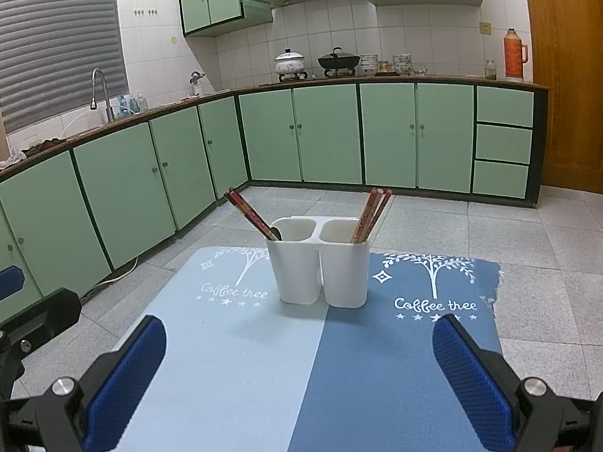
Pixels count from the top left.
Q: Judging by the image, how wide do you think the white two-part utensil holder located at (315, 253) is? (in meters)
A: About 0.143 meters.
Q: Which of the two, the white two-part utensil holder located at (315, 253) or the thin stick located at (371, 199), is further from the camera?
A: It would be the white two-part utensil holder.
